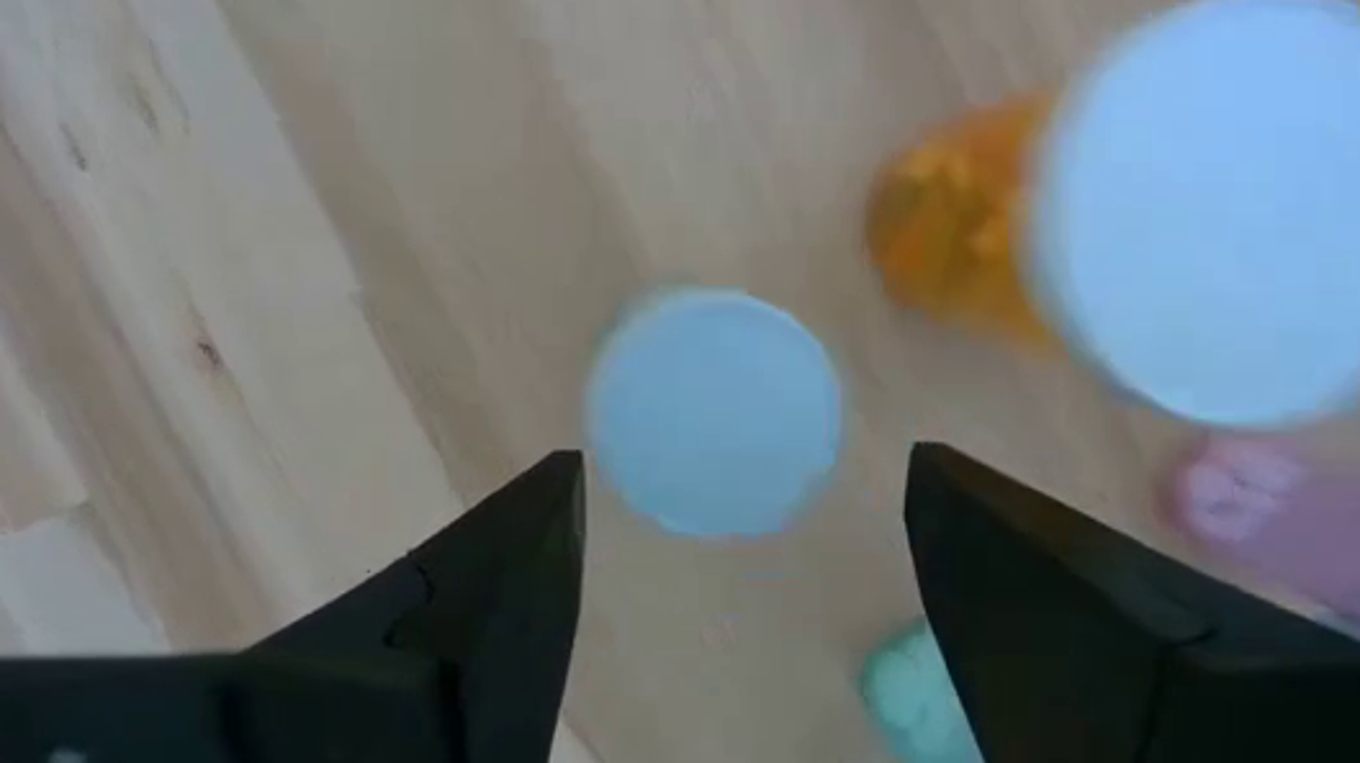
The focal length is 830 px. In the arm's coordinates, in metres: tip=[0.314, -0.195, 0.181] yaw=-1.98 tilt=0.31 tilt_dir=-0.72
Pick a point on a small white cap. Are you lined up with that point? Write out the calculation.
Small white cap: at (715, 412)
Where the gripper would land: (746, 480)
Gap right in the picture ≈ -0.008 m
Gap up in the picture ≈ 0.013 m
Picture right, in the arm's axes = (cos(yaw), sin(yaw)) = (cos(-1.98), sin(-1.98)) = (-0.398, -0.917)
Picture up, in the arm's axes = (-sin(yaw), cos(yaw)) = (0.917, -0.398)
Move = gap right · picture right + gap up · picture up = -0.008 · (-0.398, -0.917) + 0.013 · (0.917, -0.398) = (0.015, 0.002) m
Target = tip + move = (0.314, -0.195) + (0.015, 0.002) = (0.329, -0.193) m
Distance to move = √(0.015² + 0.002²) = 0.015 m
Lined up (within 0.02 m)? 0.015 < 0.02, so yes
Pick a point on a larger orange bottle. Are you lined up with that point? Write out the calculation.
Larger orange bottle: at (1235, 209)
Where the gripper would land: (746, 480)
Gap right in the picture ≈ 0.041 m
Gap up in the picture ≈ 0.033 m
Picture right, in the arm's axes = (cos(yaw), sin(yaw)) = (cos(-1.98), sin(-1.98)) = (-0.398, -0.917)
Picture up, in the arm's axes = (-sin(yaw), cos(yaw)) = (0.917, -0.398)
Move = gap right · picture right + gap up · picture up = 0.041 · (-0.398, -0.917) + 0.033 · (0.917, -0.398) = (0.014, -0.051) m
Target = tip + move = (0.314, -0.195) + (0.014, -0.051) = (0.328, -0.246) m
Distance to move = √(0.014² + (-0.051)²) = 0.053 m
Lined up (within 0.02 m)? 0.053 ≥ 0.02, so no
